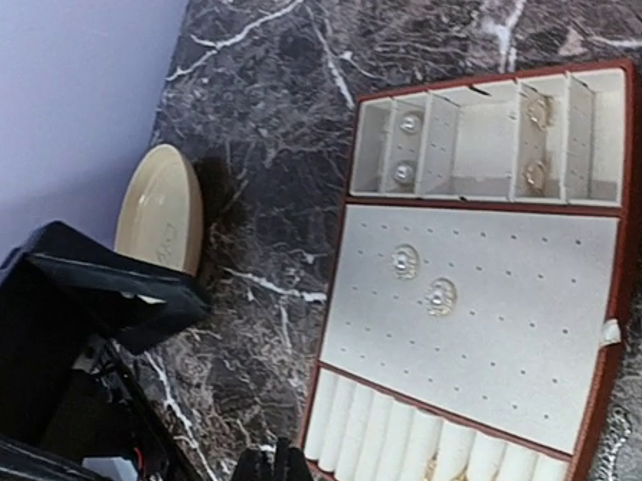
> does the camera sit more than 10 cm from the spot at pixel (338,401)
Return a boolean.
true
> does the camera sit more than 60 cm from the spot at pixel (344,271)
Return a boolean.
false
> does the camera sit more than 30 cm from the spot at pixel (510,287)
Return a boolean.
false
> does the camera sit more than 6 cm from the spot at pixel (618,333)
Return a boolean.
true
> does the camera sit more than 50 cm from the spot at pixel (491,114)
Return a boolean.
false
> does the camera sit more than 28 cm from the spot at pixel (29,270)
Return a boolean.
false
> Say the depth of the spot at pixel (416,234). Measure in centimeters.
roughly 23.0 cm
